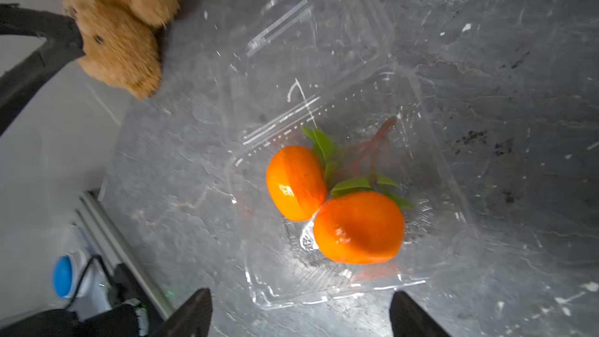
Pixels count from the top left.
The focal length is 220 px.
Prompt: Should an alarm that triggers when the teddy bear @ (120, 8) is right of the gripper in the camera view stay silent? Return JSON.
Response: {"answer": "yes"}

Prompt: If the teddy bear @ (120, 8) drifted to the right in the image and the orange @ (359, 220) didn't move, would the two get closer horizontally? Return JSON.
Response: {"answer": "yes"}

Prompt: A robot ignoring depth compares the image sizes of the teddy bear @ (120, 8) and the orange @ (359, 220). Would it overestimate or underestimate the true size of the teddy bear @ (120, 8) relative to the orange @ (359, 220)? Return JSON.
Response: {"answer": "underestimate"}

